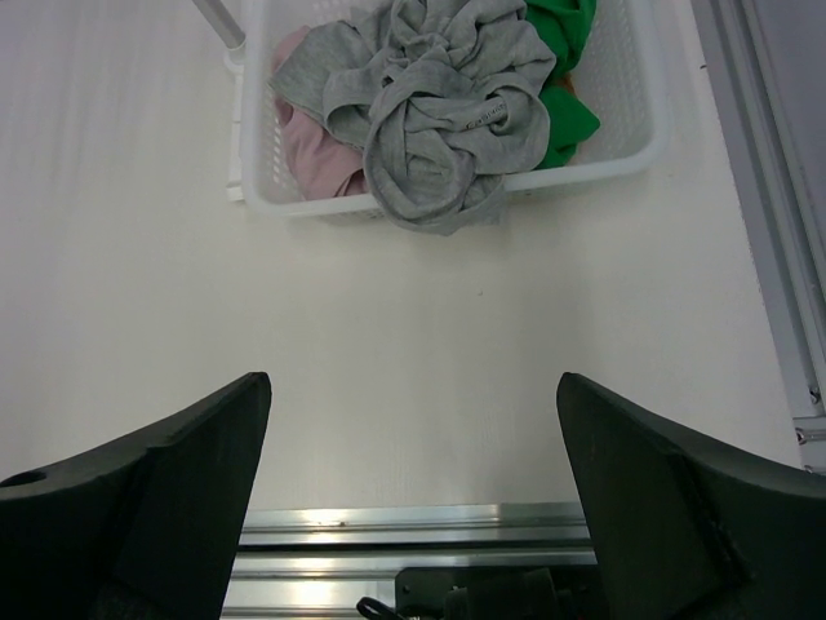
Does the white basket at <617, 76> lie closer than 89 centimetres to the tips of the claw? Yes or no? Yes.
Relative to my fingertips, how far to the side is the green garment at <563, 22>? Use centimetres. Close to 11.7 centimetres right.
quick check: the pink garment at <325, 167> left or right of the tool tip Left.
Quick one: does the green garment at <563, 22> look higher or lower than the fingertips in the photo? The green garment at <563, 22> is higher in the photo.
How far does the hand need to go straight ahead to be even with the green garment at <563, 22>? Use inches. Roughly 13.7 inches.
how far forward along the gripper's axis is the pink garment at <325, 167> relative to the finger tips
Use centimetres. 29.0 centimetres ahead.
